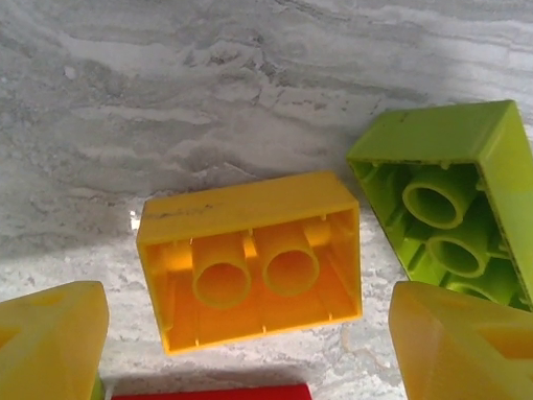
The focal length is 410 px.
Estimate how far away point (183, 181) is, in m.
0.106
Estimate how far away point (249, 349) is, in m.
0.127
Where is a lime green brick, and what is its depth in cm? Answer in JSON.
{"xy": [457, 202], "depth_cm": 8.4}
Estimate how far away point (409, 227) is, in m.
0.107
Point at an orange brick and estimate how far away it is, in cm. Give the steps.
Pixel: (250, 259)
Edge pixels: (145, 279), (360, 244)
Size in pixels = sqrt((360 - 145)^2 + (279 - 244)^2) = 218 px
Real size ≈ 4.7 cm
Distance = focal length * real size / size in pixels = 410 * 4.7 / 218 = 8.8 cm
